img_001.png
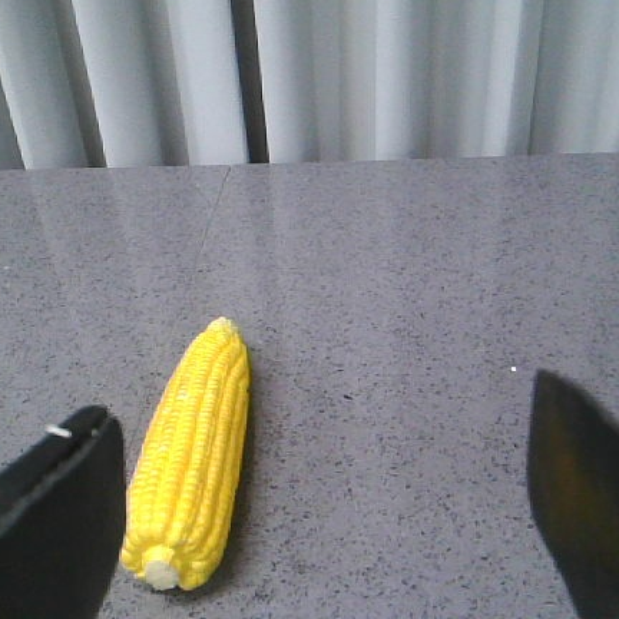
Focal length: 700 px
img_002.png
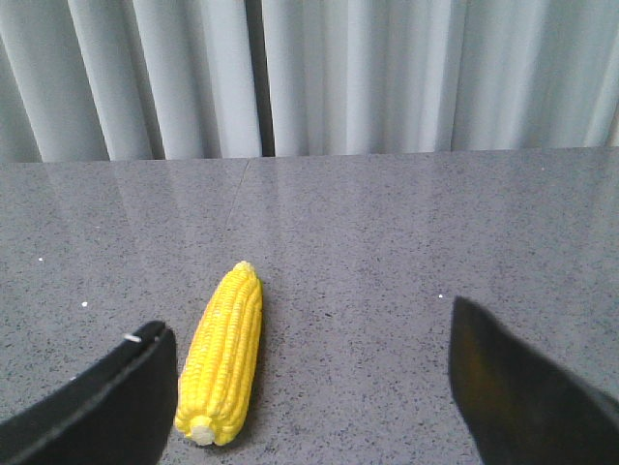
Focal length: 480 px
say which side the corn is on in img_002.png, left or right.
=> left
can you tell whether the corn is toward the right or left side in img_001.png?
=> left
